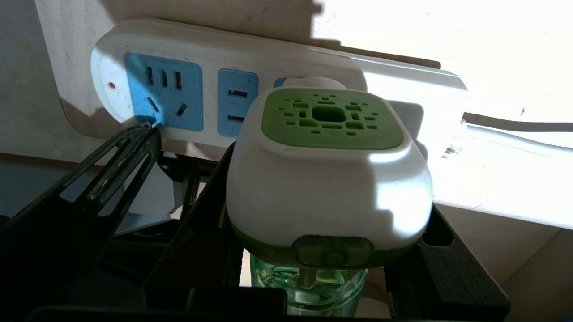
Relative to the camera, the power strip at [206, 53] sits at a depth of 13 cm.
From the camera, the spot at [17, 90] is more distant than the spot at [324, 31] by 84 cm.
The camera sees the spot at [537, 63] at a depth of 14 cm.
